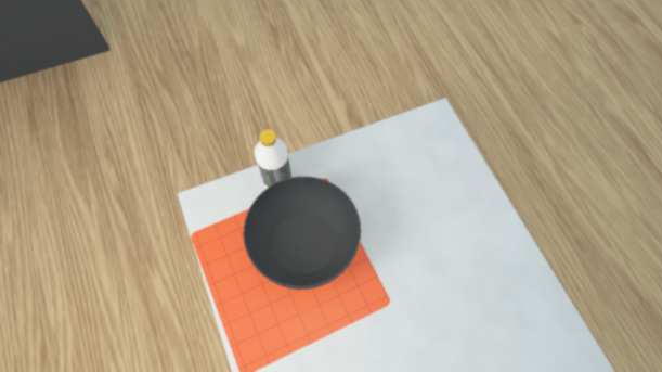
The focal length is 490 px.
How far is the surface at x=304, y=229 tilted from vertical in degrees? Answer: 90
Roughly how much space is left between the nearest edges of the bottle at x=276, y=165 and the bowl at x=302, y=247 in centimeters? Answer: 1.6
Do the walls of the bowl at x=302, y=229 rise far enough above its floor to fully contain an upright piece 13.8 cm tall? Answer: no
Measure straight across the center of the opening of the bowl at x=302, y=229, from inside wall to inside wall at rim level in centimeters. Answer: 21.9
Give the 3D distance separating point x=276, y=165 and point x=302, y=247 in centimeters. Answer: 18.0
